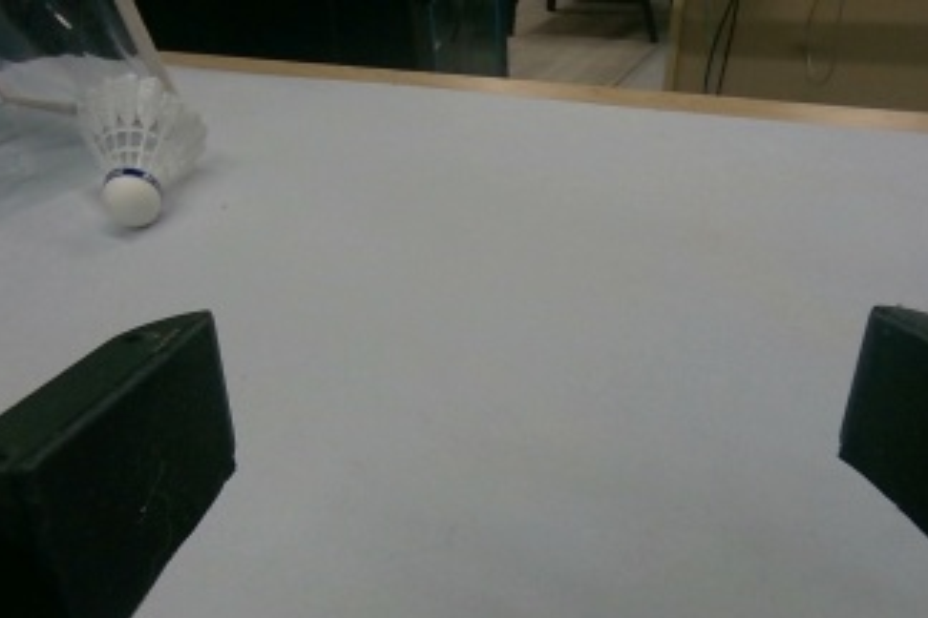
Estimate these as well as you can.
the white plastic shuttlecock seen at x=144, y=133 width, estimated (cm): 6
